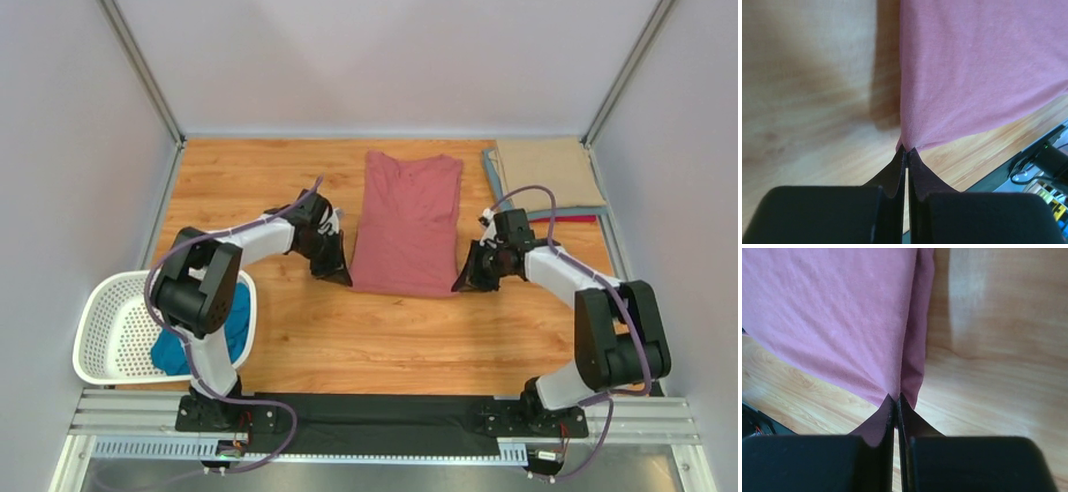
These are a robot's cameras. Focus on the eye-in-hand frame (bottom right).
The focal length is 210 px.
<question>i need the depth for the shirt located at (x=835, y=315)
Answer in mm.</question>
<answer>174</answer>
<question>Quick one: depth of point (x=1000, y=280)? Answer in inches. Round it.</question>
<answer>4</answer>
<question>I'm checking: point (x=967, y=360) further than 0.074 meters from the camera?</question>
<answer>Yes</answer>
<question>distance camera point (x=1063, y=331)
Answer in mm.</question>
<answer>108</answer>
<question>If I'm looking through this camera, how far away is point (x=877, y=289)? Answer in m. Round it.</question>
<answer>0.14</answer>
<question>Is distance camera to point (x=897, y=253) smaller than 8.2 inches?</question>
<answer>Yes</answer>
